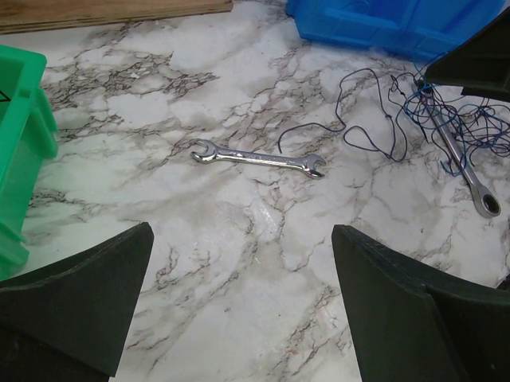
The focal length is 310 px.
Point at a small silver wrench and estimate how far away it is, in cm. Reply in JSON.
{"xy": [215, 153], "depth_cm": 31.2}
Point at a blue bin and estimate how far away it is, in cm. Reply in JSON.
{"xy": [420, 29], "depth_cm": 45.3}
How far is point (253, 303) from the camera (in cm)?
27.1
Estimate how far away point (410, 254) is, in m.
0.353
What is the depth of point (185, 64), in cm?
34.9
